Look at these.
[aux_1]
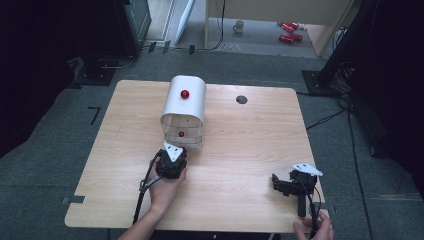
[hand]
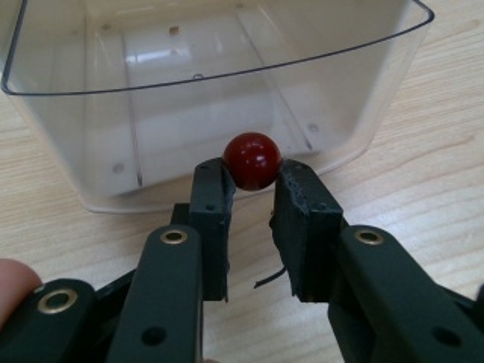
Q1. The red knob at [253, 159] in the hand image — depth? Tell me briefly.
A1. 0.10 m from the camera.

